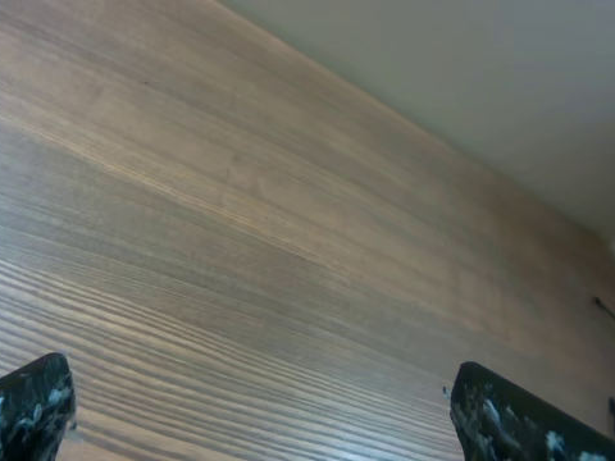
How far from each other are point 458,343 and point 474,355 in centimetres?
3.1

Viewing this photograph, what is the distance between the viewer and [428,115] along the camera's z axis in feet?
2.63

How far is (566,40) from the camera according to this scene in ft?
2.20

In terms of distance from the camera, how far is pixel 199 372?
36.0 centimetres

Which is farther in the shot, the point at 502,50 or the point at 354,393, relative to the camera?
the point at 502,50

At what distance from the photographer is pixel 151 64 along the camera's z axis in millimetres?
493

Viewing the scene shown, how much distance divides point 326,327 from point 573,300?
59.7 cm

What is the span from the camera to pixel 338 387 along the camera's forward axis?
0.44 m

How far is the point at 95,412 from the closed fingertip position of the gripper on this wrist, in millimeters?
276

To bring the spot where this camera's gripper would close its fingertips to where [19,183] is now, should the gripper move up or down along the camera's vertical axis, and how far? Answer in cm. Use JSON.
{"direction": "up", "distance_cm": 7.5}

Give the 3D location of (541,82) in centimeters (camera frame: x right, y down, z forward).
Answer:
(38.9, -24.8, 73.1)

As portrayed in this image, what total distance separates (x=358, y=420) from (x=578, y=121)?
685mm

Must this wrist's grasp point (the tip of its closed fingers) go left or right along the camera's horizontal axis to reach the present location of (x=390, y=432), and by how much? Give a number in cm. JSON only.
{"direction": "right", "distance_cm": 9.6}

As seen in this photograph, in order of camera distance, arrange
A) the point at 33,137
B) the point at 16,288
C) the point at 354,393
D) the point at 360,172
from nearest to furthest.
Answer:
the point at 16,288 → the point at 33,137 → the point at 354,393 → the point at 360,172

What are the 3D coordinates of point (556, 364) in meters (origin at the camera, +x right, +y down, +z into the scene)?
(0.390, 0.211, 0.689)

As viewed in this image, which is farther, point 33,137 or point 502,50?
point 502,50

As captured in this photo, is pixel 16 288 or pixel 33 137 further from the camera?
pixel 33 137

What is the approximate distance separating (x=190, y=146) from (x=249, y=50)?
0.23 metres

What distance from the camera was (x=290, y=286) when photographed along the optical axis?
46.0cm

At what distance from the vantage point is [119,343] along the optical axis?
33.2cm

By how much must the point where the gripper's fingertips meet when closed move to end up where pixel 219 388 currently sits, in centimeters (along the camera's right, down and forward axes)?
(-6.9, 10.7, 26.9)

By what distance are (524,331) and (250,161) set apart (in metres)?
0.51

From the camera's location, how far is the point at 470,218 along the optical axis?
0.75 m

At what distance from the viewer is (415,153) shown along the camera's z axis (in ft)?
2.45

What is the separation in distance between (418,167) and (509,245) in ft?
0.74

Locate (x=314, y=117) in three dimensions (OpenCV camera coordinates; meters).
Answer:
(0.009, -0.171, 0.630)

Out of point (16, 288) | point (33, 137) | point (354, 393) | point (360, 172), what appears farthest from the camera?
point (360, 172)
